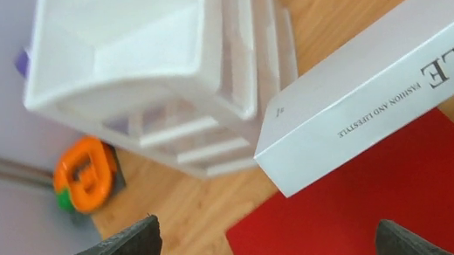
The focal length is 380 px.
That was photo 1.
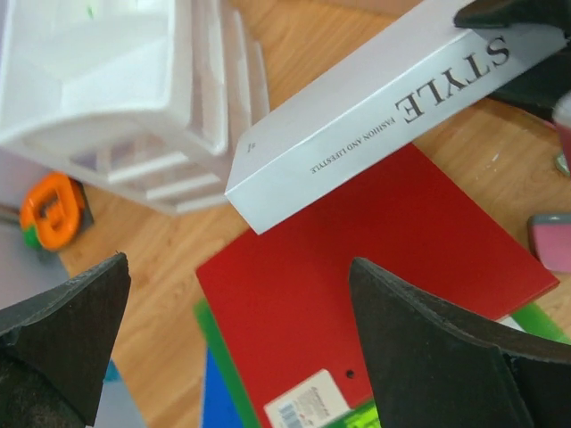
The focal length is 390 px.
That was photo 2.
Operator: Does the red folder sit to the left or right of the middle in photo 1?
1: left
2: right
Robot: 2
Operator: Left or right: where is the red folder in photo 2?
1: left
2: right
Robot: 2
